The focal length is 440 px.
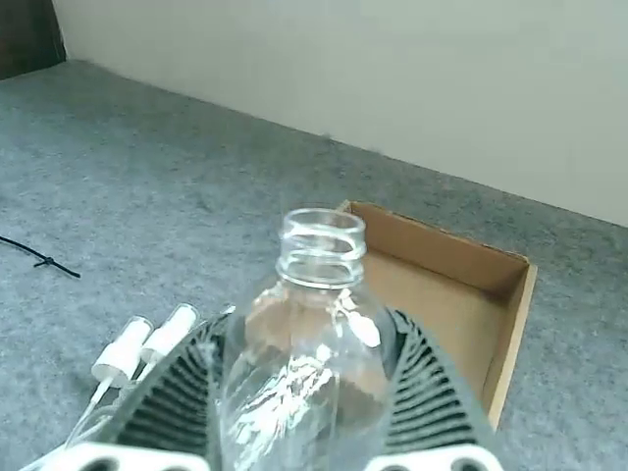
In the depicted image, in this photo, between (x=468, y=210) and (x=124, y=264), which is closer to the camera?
(x=124, y=264)

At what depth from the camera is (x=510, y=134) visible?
0.44 metres

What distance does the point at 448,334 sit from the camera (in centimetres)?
31.5

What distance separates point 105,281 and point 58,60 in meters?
0.50

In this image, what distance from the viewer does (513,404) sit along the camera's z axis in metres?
0.28

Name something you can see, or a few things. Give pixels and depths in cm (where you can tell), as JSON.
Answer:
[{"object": "box", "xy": [461, 285], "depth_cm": 35.2}, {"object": "bottle", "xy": [323, 246]}]

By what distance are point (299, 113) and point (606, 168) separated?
33.2cm

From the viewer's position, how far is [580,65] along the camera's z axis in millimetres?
380

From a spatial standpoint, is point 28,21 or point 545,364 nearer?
point 545,364

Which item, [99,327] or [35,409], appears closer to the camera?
[35,409]

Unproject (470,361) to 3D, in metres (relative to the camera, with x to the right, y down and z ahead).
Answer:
(0.097, 0.084, 0.297)

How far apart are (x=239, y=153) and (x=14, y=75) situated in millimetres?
394

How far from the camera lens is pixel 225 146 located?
0.51m

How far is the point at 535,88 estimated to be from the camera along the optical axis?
1.334ft

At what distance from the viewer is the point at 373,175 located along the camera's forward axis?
1.575ft

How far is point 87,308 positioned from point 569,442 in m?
0.32

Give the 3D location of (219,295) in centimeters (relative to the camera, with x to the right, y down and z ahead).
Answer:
(-7.9, 4.5, 33.1)

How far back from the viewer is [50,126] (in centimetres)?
52.0
